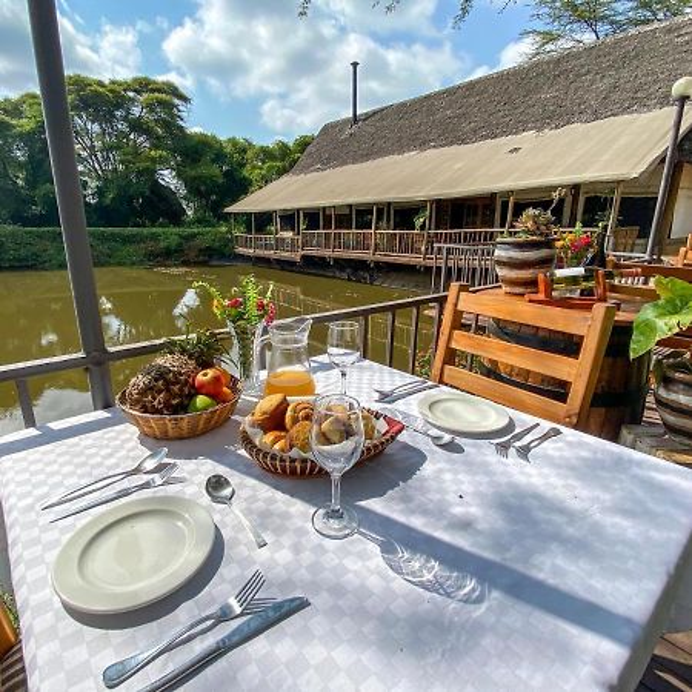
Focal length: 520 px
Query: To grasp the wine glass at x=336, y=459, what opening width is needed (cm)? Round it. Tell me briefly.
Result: I'd estimate 6 cm.
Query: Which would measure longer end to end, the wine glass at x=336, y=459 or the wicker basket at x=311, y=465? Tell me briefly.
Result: That would be the wicker basket.
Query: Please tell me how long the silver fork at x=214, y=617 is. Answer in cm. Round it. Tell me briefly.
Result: 22 cm, roughly.
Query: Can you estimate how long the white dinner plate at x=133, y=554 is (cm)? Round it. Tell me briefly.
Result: 23 cm.
